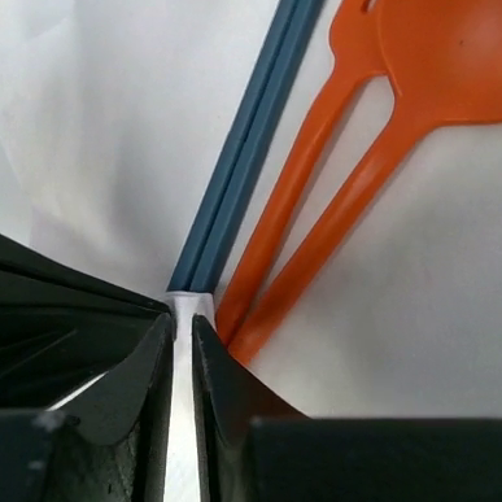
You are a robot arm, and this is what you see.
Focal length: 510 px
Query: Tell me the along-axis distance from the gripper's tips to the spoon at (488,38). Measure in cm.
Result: Roughly 1.2 centimetres.
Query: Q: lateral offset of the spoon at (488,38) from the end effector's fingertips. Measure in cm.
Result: Around 5.9 centimetres right.
